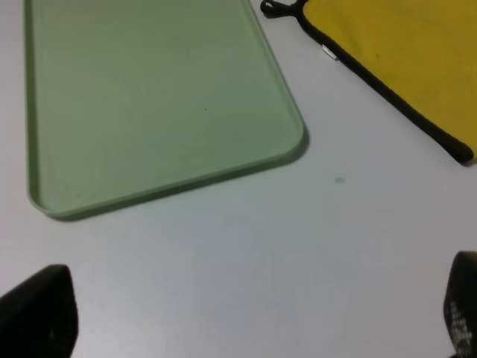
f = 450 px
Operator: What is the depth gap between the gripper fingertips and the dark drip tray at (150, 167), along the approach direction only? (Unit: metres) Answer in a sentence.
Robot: I can't see the dark drip tray here.
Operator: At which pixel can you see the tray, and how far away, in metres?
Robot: (149, 97), 0.483 m
